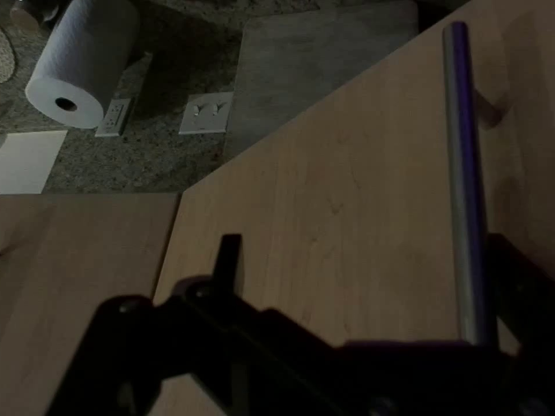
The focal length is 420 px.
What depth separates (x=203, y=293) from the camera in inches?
4.43

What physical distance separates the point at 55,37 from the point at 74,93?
0.476ft

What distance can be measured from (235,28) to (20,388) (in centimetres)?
85.3

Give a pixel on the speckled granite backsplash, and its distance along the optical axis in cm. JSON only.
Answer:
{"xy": [139, 163], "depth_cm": 95.0}

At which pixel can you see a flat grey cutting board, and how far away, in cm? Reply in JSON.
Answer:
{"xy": [313, 75], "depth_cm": 87.1}

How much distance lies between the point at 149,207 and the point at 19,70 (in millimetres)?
808

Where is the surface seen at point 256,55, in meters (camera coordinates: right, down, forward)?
(-0.046, -0.334, 0.931)

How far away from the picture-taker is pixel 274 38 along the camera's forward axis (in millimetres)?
935

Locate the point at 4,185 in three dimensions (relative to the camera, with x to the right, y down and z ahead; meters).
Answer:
(-0.668, -0.056, 1.047)

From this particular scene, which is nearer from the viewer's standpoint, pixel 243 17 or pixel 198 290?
pixel 198 290

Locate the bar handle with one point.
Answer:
(466, 173)

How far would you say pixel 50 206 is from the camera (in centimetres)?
54.1

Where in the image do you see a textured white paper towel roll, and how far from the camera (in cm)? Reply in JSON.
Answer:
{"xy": [85, 63], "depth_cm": 86.6}

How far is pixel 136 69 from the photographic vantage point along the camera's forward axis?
1112mm

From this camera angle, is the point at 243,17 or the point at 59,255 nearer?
the point at 59,255

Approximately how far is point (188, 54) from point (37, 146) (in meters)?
0.45

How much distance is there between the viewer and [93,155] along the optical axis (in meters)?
1.00

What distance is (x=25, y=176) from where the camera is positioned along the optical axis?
1.04 meters

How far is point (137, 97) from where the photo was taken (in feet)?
3.48

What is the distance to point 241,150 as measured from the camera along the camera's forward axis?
0.85 m

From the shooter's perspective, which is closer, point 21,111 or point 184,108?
point 184,108
